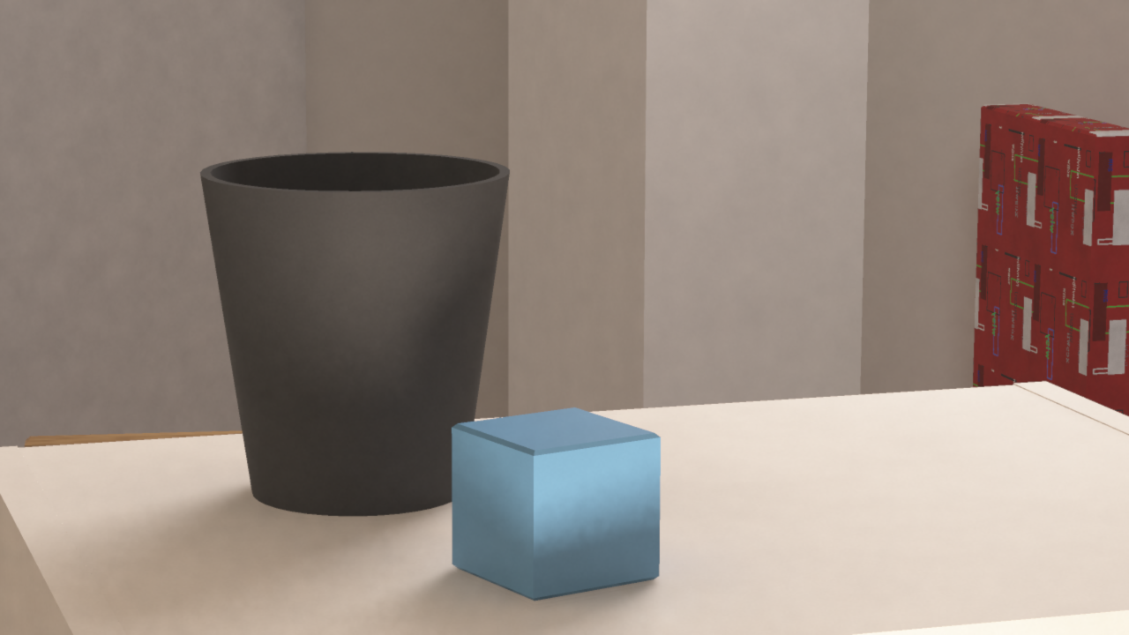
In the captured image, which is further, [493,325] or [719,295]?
[493,325]

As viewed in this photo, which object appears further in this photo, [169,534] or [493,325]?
[493,325]

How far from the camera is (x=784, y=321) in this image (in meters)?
3.414

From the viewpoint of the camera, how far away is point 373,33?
4886mm

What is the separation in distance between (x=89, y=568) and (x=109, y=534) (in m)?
0.036

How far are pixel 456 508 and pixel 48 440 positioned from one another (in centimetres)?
202.9

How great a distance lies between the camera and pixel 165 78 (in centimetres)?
472.7

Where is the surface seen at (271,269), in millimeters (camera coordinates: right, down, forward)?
(-84, -14, 839)

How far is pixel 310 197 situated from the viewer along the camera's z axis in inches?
32.58

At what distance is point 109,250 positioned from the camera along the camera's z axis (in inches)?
183.91

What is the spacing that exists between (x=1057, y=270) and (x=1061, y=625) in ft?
10.064

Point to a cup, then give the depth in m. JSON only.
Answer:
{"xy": [355, 319], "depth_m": 0.838}

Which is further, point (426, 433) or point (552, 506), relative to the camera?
point (426, 433)

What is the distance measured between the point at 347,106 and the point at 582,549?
4.206 m

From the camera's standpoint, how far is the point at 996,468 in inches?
36.21

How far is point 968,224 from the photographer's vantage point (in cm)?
424.8

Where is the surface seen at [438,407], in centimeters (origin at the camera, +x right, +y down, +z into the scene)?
(-3.7, 2.6, 85.7)

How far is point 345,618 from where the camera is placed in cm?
75.3
